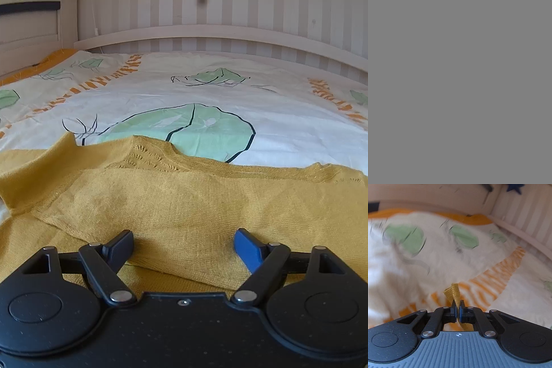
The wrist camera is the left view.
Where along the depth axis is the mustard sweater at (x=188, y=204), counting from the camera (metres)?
0.157
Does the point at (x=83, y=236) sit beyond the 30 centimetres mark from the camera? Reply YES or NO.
NO
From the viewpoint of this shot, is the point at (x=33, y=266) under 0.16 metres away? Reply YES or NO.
YES
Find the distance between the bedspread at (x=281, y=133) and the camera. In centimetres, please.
27.9
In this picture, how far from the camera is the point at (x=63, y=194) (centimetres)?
17.0
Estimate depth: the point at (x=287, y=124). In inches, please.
12.1
